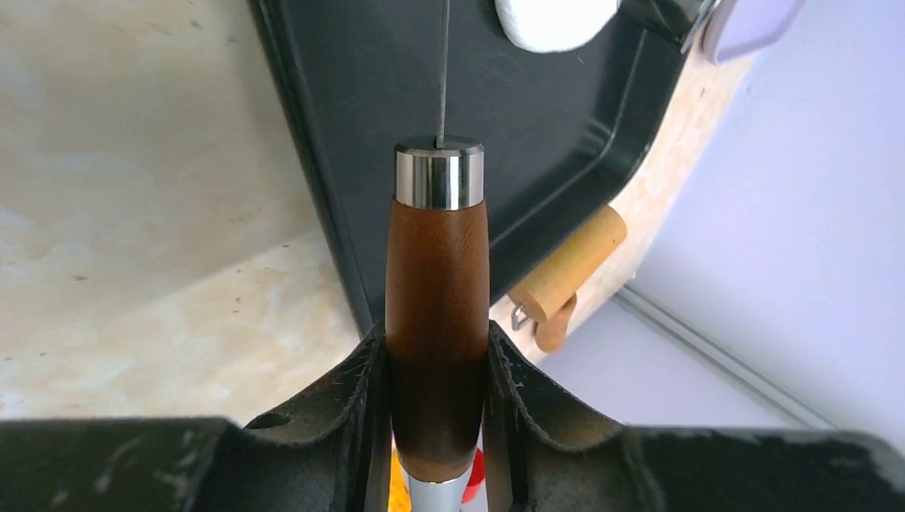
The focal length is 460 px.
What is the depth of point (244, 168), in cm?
13.3
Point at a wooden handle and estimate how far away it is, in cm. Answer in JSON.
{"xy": [438, 256], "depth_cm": 10.3}
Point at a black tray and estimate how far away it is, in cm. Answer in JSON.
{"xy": [560, 111], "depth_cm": 24.6}
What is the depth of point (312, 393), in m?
0.08
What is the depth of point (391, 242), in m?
0.11
